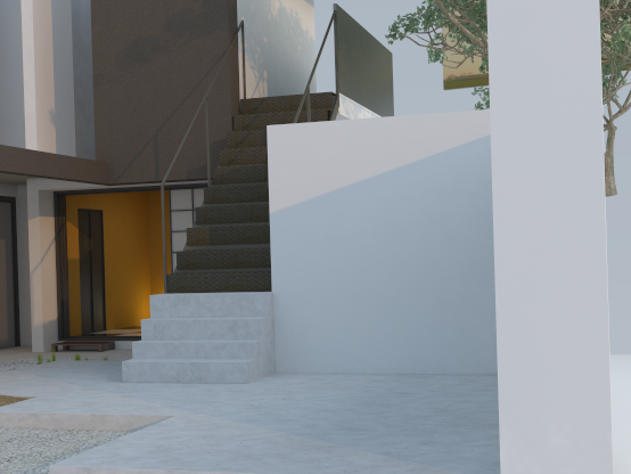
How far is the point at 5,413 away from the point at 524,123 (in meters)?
4.45

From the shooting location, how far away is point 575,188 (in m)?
4.49

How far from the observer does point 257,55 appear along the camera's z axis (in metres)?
12.5

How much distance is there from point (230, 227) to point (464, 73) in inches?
560

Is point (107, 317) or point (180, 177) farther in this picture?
point (107, 317)

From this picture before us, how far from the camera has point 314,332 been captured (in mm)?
8999

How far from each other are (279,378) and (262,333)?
44cm

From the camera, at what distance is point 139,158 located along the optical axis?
11831 mm

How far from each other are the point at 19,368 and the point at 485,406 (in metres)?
5.26

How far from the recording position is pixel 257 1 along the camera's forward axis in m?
12.6

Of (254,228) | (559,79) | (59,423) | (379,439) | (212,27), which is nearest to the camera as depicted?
(559,79)

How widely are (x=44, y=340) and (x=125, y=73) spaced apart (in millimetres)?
3501

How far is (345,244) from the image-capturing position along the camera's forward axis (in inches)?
351

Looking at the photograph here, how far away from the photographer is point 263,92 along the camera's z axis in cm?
1266

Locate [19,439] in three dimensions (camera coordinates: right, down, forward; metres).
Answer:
(-1.98, 1.35, 6.64)

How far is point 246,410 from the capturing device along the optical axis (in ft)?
22.6

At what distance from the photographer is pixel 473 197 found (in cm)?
862

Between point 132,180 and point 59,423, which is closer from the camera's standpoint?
point 59,423

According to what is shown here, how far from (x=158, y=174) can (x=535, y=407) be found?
25.9 feet

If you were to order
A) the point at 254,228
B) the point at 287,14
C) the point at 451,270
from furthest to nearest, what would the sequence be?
the point at 287,14, the point at 254,228, the point at 451,270

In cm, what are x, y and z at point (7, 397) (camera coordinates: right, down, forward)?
(-243, 126, 785)

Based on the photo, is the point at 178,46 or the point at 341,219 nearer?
the point at 341,219

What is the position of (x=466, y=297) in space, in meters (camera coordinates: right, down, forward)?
(1.29, 0.52, 8.63)
